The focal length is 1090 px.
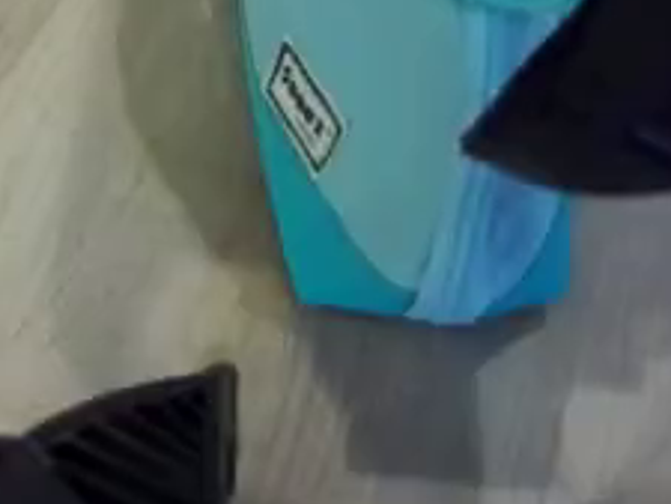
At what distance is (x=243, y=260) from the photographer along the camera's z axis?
0.30m

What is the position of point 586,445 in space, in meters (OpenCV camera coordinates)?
(0.065, 0.051, 0.287)

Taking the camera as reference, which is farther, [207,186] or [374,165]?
[207,186]

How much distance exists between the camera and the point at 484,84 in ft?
0.78

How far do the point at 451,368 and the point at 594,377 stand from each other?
40 millimetres

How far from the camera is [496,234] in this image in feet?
0.86

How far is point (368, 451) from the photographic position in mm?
273

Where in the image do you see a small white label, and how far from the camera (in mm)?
(305, 108), 285 mm

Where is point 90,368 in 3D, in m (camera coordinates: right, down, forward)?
(-0.062, 0.030, 0.271)

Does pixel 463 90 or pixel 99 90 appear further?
pixel 99 90

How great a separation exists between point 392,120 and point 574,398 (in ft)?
0.31

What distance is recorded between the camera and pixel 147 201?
30.5 cm

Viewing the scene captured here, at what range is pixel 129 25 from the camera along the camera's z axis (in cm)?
34.3

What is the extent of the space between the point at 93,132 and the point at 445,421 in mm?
131

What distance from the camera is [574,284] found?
0.32 meters

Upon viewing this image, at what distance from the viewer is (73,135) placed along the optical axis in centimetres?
31.4

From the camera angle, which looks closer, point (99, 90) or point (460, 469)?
point (460, 469)

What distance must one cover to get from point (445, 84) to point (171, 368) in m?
0.10
